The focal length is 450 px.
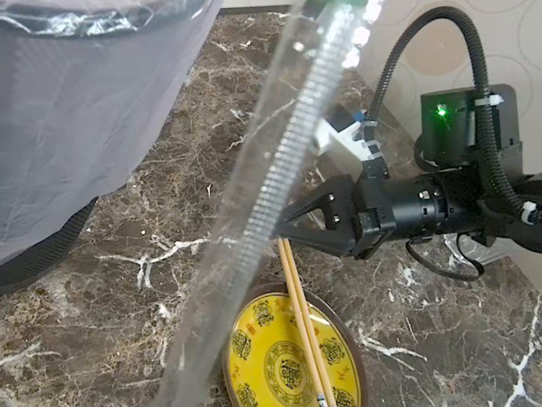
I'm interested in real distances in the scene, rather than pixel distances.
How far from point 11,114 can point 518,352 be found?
0.645 meters

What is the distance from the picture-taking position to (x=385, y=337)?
1.748ft

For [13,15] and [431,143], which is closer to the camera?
[13,15]

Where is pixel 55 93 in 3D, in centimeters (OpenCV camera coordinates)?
(-8.1, -3.9, 15.7)

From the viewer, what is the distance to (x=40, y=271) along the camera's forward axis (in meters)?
0.339

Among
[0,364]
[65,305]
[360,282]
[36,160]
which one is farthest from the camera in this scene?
[360,282]

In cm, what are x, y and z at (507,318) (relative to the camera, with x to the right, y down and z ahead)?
(28.0, 13.4, 65.9)

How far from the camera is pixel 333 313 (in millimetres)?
488

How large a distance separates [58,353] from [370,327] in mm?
331

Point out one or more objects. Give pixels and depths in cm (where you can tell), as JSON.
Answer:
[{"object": "yellow dish", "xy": [269, 358], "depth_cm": 43.5}, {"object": "packaging", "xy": [273, 166]}, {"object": "disposable chopsticks", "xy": [311, 344], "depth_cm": 44.6}]

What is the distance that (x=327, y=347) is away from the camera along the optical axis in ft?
1.553

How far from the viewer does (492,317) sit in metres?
0.647

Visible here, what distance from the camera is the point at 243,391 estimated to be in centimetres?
40.1

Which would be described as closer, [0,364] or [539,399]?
[0,364]

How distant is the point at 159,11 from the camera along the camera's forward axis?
0.172 metres

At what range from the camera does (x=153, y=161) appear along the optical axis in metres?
0.488

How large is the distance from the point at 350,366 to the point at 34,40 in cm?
41.9

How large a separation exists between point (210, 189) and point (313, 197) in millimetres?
115
